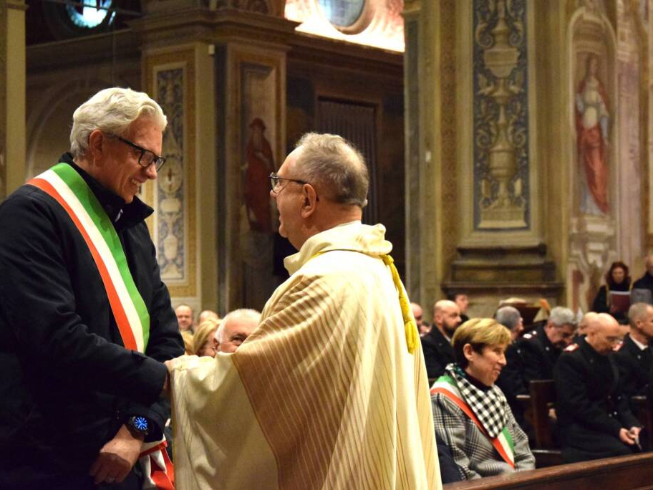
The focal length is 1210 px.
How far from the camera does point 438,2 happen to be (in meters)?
13.0

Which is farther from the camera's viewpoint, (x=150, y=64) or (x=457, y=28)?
(x=150, y=64)

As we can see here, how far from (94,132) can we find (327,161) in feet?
1.98

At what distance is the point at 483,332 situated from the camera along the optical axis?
565cm

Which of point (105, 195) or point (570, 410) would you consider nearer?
point (105, 195)

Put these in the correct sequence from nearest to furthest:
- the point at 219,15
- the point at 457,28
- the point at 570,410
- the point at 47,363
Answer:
1. the point at 47,363
2. the point at 570,410
3. the point at 457,28
4. the point at 219,15

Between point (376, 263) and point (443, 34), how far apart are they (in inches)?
401

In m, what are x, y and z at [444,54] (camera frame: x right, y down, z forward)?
(1.25, -2.02, 12.93)

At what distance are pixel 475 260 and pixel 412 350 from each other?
9489mm

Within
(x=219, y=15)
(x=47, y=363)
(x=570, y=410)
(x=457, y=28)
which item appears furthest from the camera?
(x=219, y=15)

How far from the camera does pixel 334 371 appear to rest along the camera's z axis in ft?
9.54

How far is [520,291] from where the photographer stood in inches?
488

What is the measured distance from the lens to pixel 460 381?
5500mm

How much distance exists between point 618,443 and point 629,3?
828 centimetres

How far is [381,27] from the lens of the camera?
21.0 meters

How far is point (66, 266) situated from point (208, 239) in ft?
42.1

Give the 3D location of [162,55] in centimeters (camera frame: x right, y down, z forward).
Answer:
(-214, -248, 1589)

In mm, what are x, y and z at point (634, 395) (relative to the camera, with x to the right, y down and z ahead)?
(2421, 1184, 9554)

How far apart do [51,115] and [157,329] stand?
1602 centimetres

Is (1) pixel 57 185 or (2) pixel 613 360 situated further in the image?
(2) pixel 613 360

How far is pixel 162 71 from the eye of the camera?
51.9 ft

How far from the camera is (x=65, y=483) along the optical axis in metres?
2.93

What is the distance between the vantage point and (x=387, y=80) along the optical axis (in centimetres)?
2099
